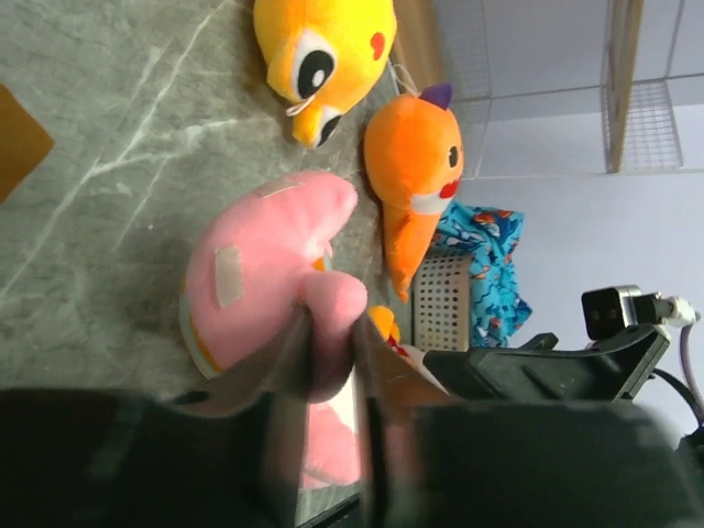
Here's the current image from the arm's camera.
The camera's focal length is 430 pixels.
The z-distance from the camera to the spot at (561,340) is eight hundred eighteen millimetres.
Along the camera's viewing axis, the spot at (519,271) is eight hundred seventy-seven millimetres out.
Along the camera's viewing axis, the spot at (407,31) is five hundred nineteen millimetres out.
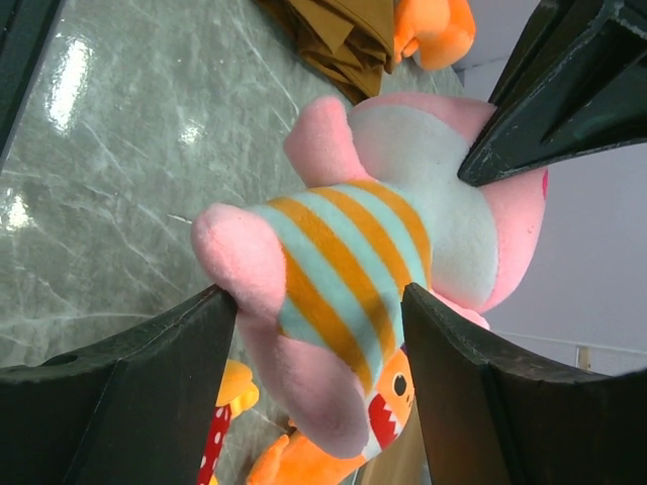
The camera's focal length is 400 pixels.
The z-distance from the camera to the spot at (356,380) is one hundred thirty-nine millimetres.
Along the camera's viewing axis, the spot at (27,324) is two hundred thirty-seven millimetres out.
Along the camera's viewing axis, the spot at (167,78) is three hundred thirteen millimetres out.
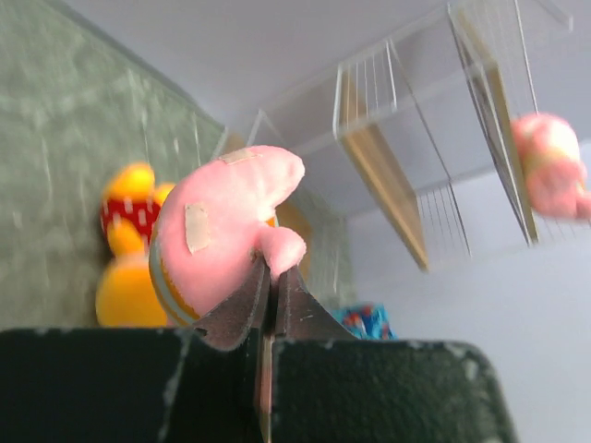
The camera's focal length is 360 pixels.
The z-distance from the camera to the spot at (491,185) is eight hundred ninety-two millimetres.
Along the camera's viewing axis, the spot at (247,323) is eighty-one millimetres out.
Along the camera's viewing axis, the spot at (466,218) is nine hundred three millimetres out.
